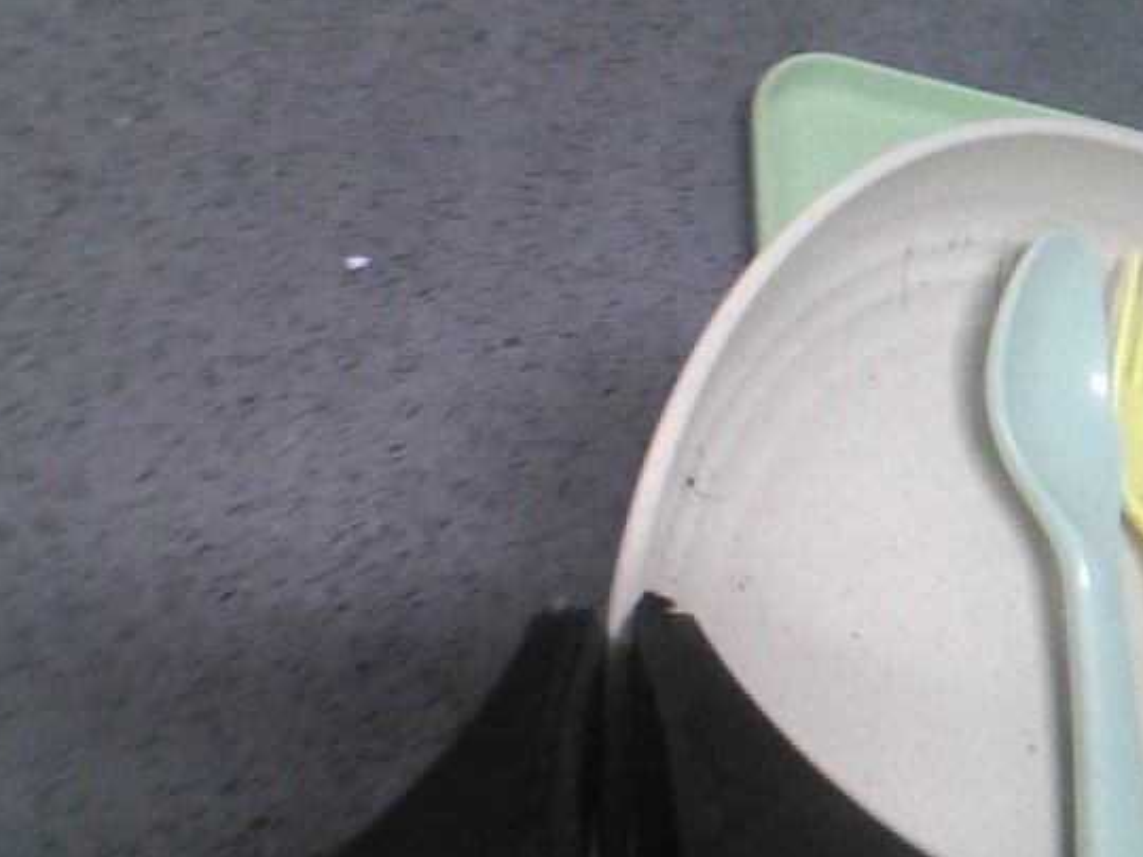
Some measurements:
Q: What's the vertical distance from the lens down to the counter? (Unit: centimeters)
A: 24.6 cm
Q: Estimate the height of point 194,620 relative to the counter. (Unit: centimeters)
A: 0.0 cm
